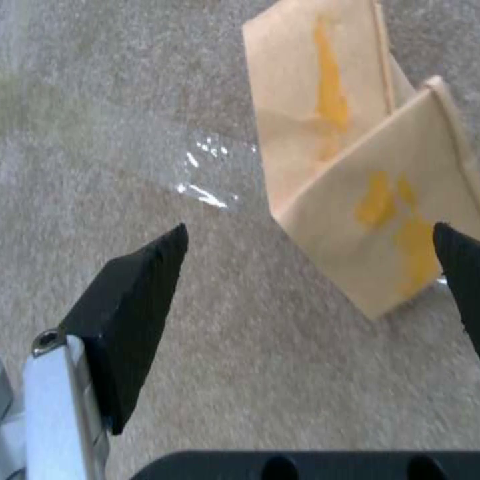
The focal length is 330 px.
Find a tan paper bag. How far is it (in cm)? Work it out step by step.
Pixel: (364, 187)
Edges: (265, 183), (455, 108)
Span in pixels = sqrt((455 - 265)^2 + (183 - 108)^2) = 204 px
Real span: about 8.6 cm
Depth = focal length * real span / span in pixels = 330 * 8.6 / 204 = 13.9 cm
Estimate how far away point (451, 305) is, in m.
0.195
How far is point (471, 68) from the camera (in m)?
0.205
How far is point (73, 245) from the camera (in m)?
0.291
